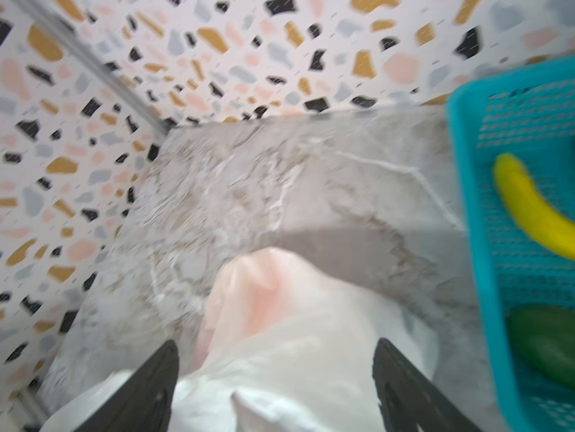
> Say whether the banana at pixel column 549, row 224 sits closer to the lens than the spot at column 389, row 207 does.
yes
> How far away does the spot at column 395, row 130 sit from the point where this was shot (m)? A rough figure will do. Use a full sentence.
In this image, the depth of the spot at column 395, row 130 is roughly 0.44 meters.
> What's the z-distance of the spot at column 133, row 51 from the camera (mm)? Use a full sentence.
In this image, the depth of the spot at column 133, row 51 is roughly 543 millimeters.
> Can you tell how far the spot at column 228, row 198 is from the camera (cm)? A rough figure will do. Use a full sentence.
Relative to the camera, the spot at column 228, row 198 sits at a depth of 54 centimeters.
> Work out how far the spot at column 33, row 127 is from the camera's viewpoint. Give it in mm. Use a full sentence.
In this image, the depth of the spot at column 33, row 127 is roughly 518 millimeters.
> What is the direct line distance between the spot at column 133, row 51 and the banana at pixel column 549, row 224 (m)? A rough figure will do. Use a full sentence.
Taking depth into account, the spot at column 133, row 51 and the banana at pixel column 549, row 224 are 0.79 meters apart.
